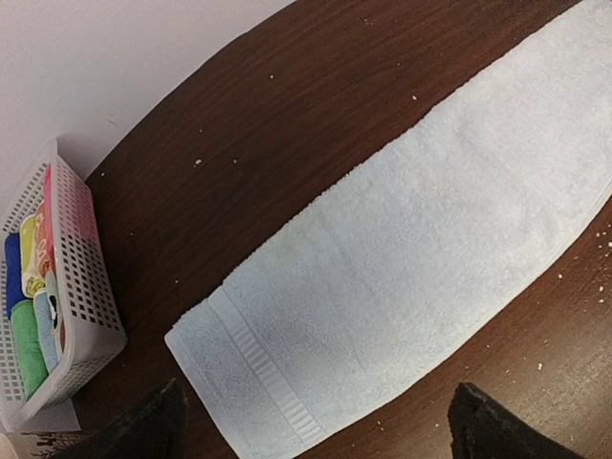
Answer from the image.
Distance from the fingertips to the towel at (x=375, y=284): 16 centimeters.
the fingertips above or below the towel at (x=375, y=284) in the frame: Below.
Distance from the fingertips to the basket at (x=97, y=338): 28 centimeters.
